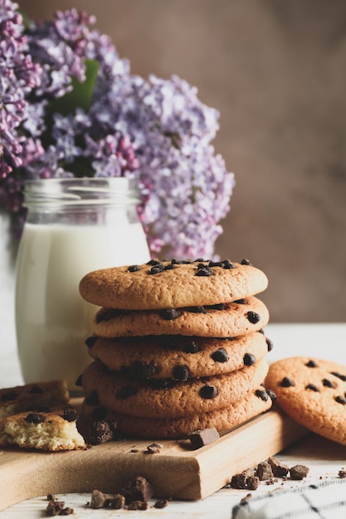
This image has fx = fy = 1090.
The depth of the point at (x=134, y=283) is 48 cm.
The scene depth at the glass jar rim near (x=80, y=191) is 57 cm.
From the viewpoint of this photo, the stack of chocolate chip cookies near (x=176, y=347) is 48 cm away.
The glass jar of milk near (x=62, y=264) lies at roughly 56 cm from the camera.
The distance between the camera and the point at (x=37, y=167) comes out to 63 cm.
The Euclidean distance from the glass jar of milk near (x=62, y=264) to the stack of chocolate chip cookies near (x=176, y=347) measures 11 cm.
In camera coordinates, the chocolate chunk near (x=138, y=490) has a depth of 45 cm.
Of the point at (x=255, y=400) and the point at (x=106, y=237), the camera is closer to the point at (x=255, y=400).
